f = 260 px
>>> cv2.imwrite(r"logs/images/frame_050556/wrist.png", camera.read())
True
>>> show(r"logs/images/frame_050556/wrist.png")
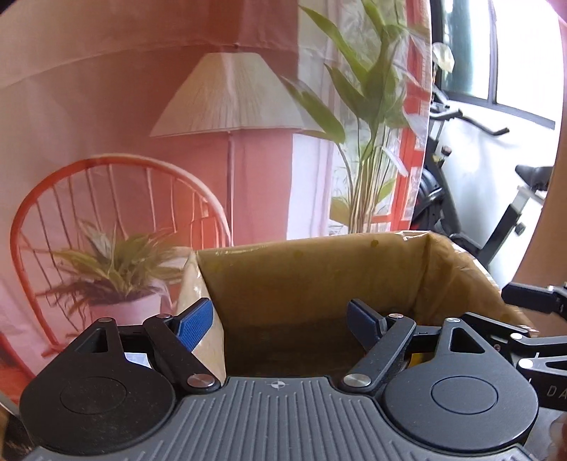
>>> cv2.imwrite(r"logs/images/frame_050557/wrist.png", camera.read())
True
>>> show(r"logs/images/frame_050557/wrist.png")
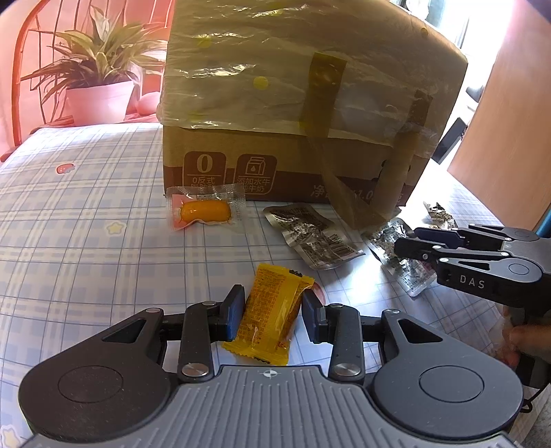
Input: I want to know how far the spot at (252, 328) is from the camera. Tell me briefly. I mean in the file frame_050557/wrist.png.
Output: The spot at (252, 328) sits about 0.134 m away.
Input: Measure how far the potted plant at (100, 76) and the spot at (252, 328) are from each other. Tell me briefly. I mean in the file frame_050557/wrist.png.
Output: My estimate is 0.496 m.
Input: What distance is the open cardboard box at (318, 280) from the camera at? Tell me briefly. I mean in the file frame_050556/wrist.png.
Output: The camera is 0.286 m from the open cardboard box at (318, 280).
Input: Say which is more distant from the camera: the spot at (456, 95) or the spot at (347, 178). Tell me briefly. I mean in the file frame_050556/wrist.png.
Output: The spot at (456, 95) is farther.
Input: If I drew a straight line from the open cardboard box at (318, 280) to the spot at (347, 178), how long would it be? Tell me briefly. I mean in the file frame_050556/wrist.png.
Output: 0.285 m or so.
